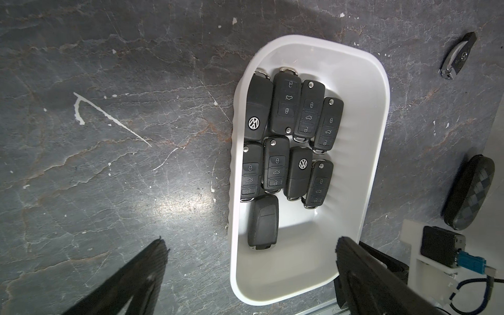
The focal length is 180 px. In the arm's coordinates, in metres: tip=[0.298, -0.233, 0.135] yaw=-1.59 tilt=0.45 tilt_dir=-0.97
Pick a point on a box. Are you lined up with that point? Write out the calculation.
Box: at (379, 137)
Going straight down, the gripper lands at: (214, 175)
Offset right in the image ≈ 0.167 m
Offset up in the image ≈ 0.041 m
Image right, in the arm's axes = (cos(yaw), sin(yaw)) = (cos(-1.59), sin(-1.59)) = (-0.019, -1.000)
Image up, in the arm's axes = (-sin(yaw), cos(yaw)) = (1.000, -0.019)
Move = offset right × image right + offset up × image up = 0.167 × (-0.019, -1.000) + 0.041 × (1.000, -0.019) = (0.038, -0.168) m
New position = tip + move = (0.298, -0.233) + (0.038, -0.168) = (0.336, -0.401) m
Distance to move = √(0.038² + (-0.168)²) = 0.172 m
Lined up (within 0.02 m)? 0.172 ≥ 0.02, so no
